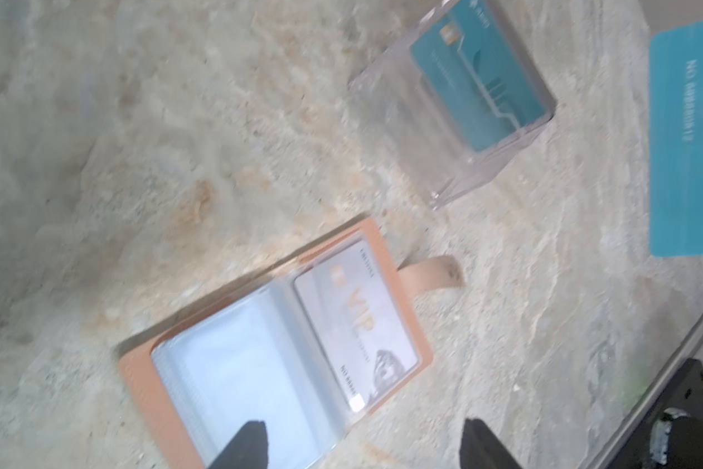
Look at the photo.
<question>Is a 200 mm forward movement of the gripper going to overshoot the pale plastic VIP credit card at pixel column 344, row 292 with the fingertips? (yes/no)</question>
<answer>Yes.</answer>
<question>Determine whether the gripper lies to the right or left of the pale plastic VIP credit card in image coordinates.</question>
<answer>Right.</answer>
